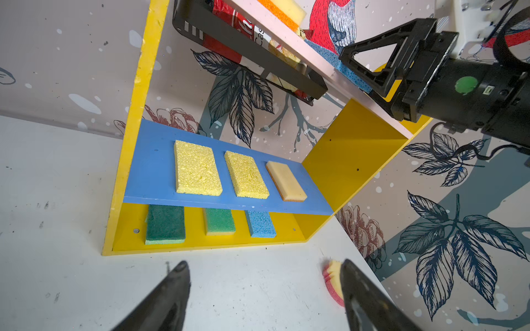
> Looking at the image, how far left or right of the fingertips is the blue sponge at 258,218? I need it in inches. Reply in plain English.
Around 0.6 inches to the left.
> Measure the sideways offset of the blue board at 151,185 from the jaws. I need it in inches. Reply in plain English.
Probably 6.8 inches to the left.
> Tell me whether the jaws would still fall short of the blue board at 151,185 once pushed 4 inches along their axis. Write 1 for yes and 0 for no.
1
> Is the blue sponge at 258,218 still farther away than 30 inches along the line the tool tip is pointing? Write 1 for yes and 0 for no.
0
